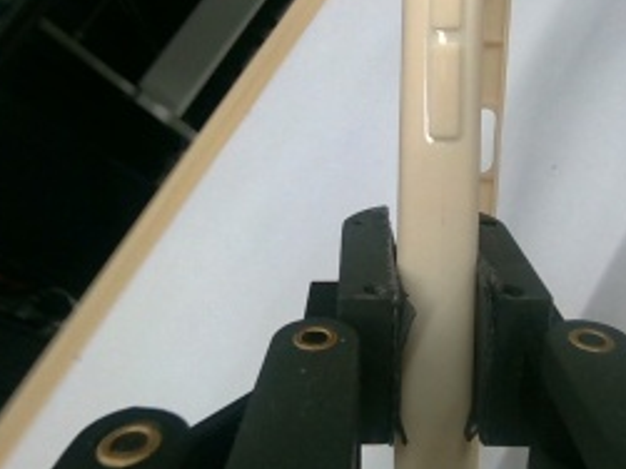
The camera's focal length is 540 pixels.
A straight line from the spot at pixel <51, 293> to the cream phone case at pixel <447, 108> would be 1451 mm long.
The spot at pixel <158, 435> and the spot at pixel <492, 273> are 51 mm apart.
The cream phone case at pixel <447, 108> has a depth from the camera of 80 mm.
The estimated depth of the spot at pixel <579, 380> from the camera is 62 mm.
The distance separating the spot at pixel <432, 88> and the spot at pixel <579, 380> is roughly 46 mm.
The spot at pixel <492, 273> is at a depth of 82 mm.
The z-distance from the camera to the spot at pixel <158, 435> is 62 mm.
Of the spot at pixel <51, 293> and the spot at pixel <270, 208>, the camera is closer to the spot at pixel <270, 208>.
